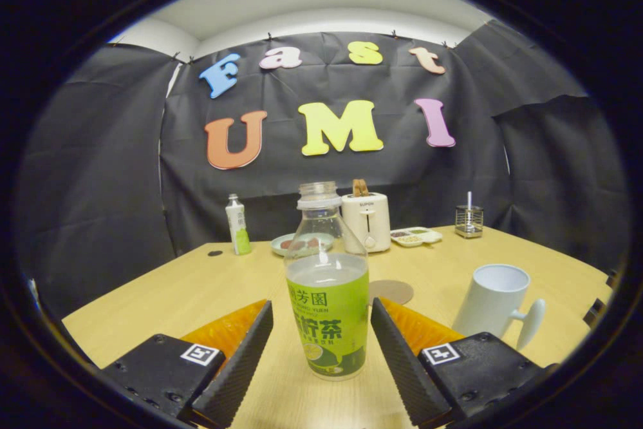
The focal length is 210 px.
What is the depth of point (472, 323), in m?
0.158
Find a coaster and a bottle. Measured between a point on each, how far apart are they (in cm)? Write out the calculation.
Coaster: at (391, 289), depth ≈ 34.4 cm
Bottle: at (326, 257), depth ≈ 13.8 cm
Gap in the image plane ≈ 16.6 cm
Depth gap = 34.4 − 13.8 = 20.6 cm
Straight-line distance = √(gap in the image plane² + depth gap²) = √(16.6² + 20.6²) = 26.5 cm
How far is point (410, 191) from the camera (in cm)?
82.0
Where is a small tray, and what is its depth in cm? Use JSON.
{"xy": [414, 236], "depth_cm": 60.7}
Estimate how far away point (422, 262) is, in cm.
44.0
